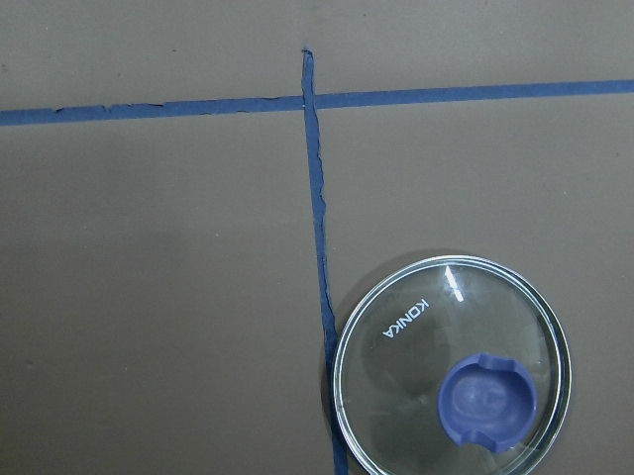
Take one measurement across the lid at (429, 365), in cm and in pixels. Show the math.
True size: about 16.8 cm
Endpoints: (334, 365), (569, 365)
Size in pixels = 569 - 334 = 235 px
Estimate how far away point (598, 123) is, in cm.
34.4
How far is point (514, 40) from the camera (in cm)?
33.6
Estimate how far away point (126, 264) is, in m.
0.304
